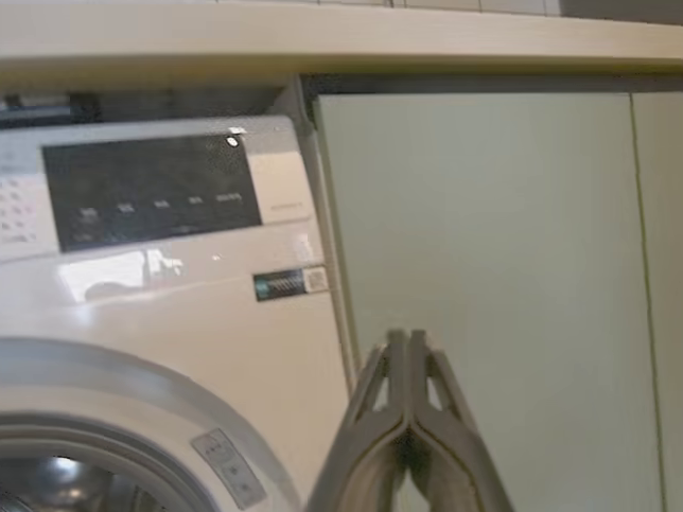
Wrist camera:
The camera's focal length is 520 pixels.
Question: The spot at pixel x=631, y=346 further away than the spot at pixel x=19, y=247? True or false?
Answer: True.

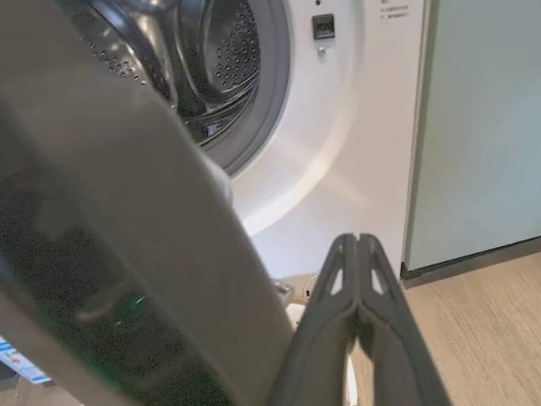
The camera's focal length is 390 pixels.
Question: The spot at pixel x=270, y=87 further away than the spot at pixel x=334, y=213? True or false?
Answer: False.

